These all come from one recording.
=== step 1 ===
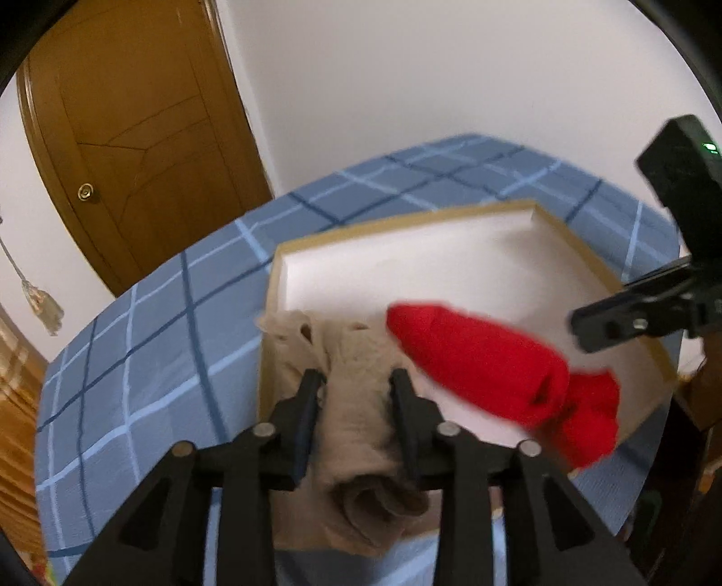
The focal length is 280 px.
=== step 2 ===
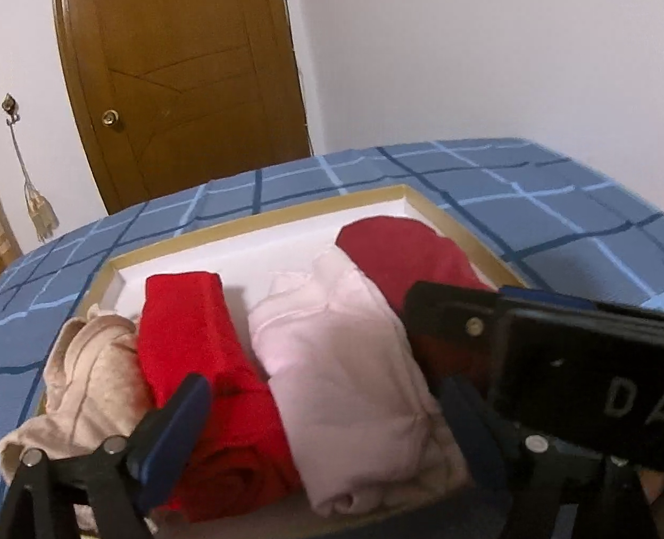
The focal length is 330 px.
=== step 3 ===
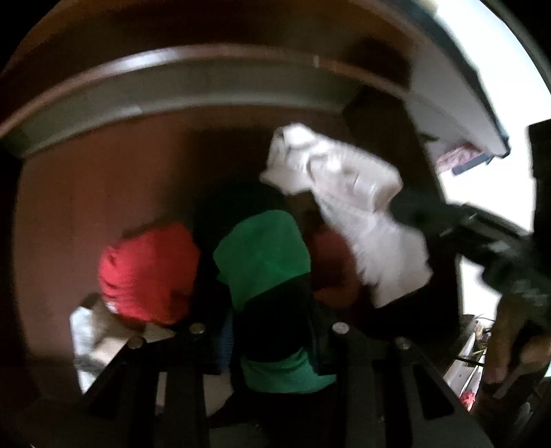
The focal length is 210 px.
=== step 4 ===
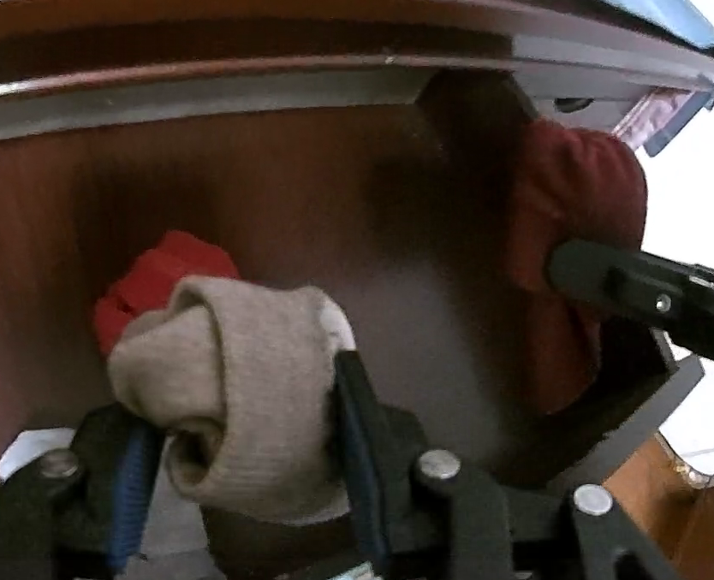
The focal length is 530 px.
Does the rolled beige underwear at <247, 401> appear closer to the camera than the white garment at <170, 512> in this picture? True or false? true
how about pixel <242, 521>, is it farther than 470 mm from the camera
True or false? false
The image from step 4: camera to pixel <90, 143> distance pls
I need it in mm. 253 mm
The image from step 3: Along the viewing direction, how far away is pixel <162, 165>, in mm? 149 mm
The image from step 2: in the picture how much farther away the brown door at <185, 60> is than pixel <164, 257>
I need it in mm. 674 mm
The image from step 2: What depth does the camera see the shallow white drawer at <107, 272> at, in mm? 269 mm
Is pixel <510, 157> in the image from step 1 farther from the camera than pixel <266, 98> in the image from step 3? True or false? true
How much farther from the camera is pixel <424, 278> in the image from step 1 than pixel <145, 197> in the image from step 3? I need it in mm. 120 mm
